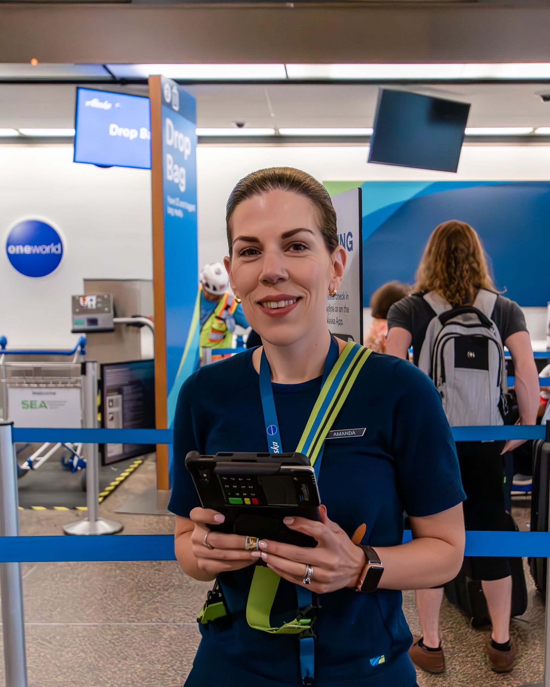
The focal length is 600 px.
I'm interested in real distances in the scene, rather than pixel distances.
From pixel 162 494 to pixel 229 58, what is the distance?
3.48 m

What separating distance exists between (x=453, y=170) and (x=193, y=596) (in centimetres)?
273

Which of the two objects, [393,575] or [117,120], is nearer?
[393,575]

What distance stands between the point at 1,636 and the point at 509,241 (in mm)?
7197

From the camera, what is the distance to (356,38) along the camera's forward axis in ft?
15.0

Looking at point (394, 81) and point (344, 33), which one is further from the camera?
point (394, 81)

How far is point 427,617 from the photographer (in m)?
2.52

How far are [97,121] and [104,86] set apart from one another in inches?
74.1

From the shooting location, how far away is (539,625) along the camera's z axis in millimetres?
2922

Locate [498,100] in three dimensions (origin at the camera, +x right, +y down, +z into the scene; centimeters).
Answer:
(239, -260, 639)

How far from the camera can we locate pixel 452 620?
9.77 feet

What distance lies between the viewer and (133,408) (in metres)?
4.55

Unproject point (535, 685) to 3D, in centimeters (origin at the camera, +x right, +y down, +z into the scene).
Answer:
(100, 132, 230)

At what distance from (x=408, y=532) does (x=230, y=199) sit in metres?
0.77

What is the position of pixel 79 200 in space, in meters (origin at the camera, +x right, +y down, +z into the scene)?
(-2.66, -1.94, 8.14)

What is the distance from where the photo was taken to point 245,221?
3.36 ft

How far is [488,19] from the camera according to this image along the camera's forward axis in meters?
4.51

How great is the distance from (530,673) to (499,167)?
22.4 feet

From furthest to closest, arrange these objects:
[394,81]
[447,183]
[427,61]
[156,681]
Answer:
[447,183] → [394,81] → [427,61] → [156,681]

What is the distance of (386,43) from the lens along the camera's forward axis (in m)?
4.69

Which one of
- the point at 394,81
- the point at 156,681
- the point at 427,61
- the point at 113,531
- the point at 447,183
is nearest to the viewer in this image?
the point at 156,681

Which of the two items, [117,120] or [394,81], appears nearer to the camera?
[117,120]

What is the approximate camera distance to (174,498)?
110 centimetres
